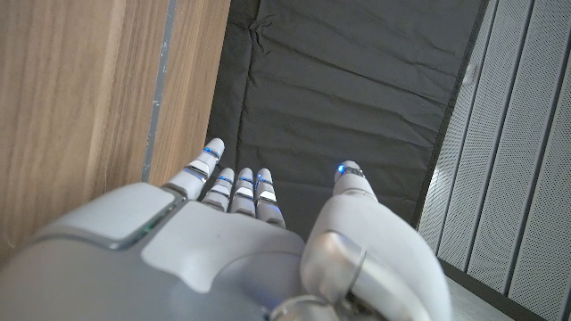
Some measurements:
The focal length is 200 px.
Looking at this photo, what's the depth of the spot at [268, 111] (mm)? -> roughly 613 mm
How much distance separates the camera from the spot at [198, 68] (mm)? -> roughly 354 mm
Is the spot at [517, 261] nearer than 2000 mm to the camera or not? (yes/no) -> yes
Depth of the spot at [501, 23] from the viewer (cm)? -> roughly 126.5 cm
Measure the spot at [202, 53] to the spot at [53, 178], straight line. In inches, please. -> roughly 11.7 in
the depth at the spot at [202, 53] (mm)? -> roughly 357 mm
